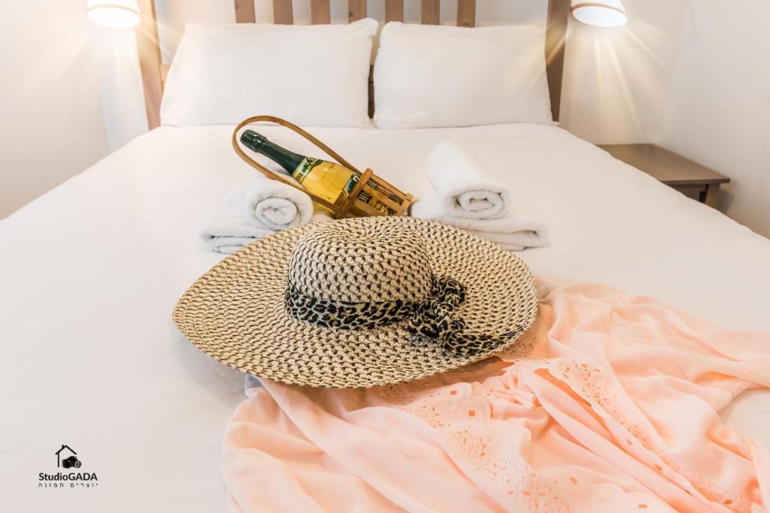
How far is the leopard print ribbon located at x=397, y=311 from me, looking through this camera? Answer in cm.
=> Approx. 120 cm
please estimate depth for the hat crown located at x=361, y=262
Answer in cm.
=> Approx. 119 cm
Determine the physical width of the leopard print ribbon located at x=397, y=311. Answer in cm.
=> Approx. 4 cm
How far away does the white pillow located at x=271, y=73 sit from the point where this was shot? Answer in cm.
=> Approx. 244 cm
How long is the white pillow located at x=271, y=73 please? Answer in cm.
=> Approx. 53 cm
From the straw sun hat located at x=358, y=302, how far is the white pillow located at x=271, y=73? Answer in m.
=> Approx. 1.39 m
